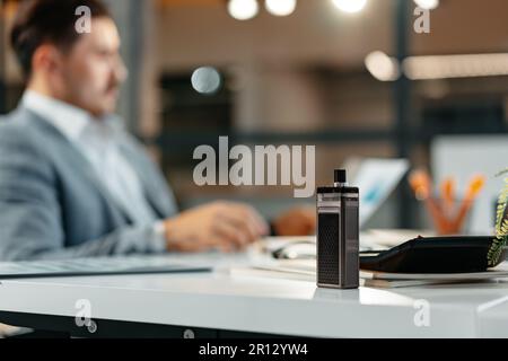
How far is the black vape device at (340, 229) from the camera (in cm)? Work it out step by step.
Endpoints: (337, 169), (337, 288)
Actual size ≈ 9.8 cm
Size in the image = 288 - 169 = 119 px
Focal length ≈ 1340 px
Depth = focal length × actual size / size in the image = 1340 × 9.8 / 119 = 110.4 cm
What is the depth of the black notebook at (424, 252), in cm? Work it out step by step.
Endpoints: (359, 254), (505, 254)
Actual size ≈ 11.9 cm
Size in the image = 505 - 359 = 146 px
Depth = focal length × actual size / size in the image = 1340 × 11.9 / 146 = 109.2 cm
